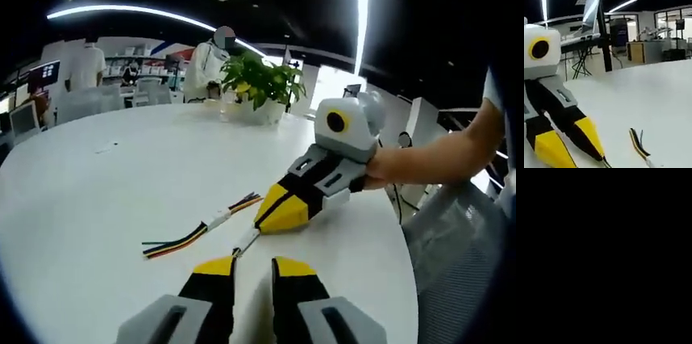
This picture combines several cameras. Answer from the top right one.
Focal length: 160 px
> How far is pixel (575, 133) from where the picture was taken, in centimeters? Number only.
16.0
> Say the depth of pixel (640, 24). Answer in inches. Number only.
238.1
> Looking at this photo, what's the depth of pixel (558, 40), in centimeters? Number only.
19.1
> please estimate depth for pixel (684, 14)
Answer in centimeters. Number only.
524.2
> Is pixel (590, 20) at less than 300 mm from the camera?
no
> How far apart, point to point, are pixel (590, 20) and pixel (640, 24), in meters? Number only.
5.958
